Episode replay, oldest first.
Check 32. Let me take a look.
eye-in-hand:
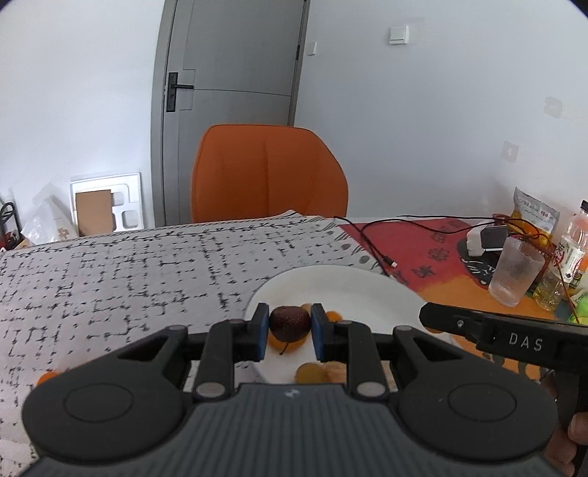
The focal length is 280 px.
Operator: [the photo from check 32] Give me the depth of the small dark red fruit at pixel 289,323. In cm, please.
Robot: 13.1 cm
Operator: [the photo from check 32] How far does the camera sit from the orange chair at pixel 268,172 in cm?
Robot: 77.3 cm
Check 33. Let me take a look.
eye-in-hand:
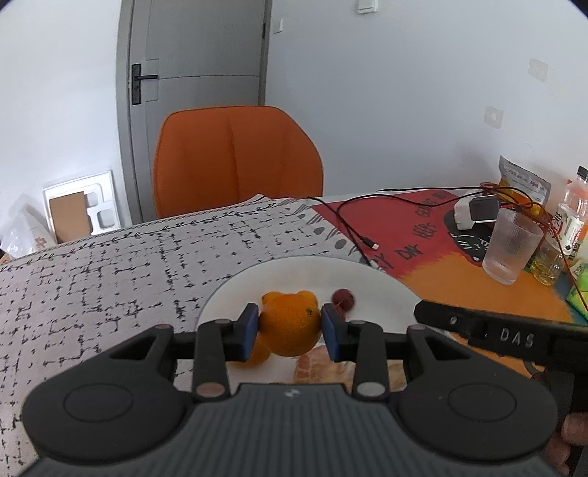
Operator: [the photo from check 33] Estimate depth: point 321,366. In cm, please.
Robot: 18.7 cm
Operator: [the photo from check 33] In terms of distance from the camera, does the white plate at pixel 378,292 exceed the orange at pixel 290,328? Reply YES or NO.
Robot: YES
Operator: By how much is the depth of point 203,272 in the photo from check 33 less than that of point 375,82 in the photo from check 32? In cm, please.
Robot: 66.6 cm
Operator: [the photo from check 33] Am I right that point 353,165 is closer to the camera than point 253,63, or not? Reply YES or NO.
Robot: YES
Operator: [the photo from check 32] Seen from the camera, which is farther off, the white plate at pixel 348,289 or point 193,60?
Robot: point 193,60
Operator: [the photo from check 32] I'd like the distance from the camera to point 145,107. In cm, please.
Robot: 122.6 cm
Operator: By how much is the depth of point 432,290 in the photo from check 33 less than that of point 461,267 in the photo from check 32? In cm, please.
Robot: 13.7 cm
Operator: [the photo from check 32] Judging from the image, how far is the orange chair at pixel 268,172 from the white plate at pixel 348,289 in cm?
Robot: 54.2 cm
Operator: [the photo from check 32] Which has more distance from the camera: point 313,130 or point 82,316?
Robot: point 313,130
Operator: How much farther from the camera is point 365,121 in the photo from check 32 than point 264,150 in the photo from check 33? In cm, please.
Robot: 35.4 cm
